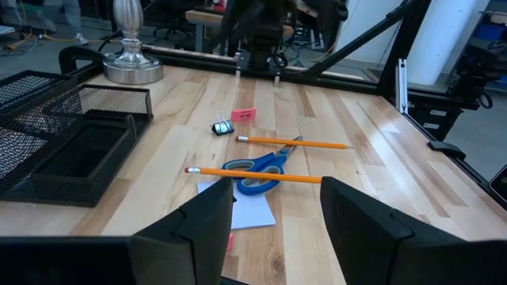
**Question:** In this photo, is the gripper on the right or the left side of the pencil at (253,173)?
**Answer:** right

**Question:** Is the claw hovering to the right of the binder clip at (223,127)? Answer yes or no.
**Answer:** yes

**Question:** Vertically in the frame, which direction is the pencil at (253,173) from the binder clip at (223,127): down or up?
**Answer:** down

